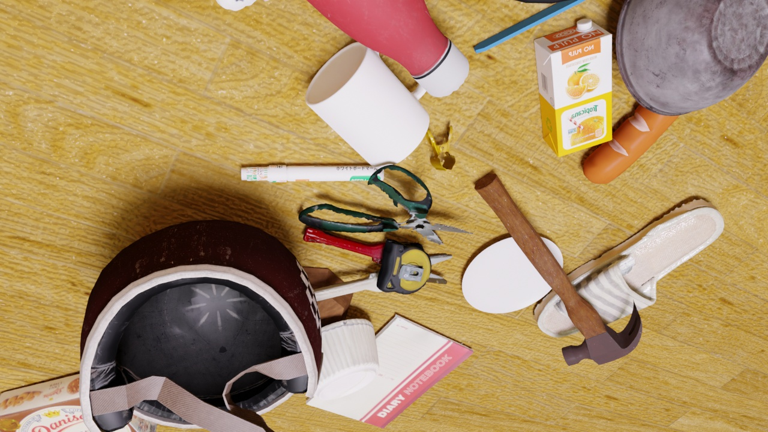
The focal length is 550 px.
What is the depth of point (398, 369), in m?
0.794
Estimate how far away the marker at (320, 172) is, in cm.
56.9
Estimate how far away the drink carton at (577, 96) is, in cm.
54.8
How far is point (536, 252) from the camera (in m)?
0.656
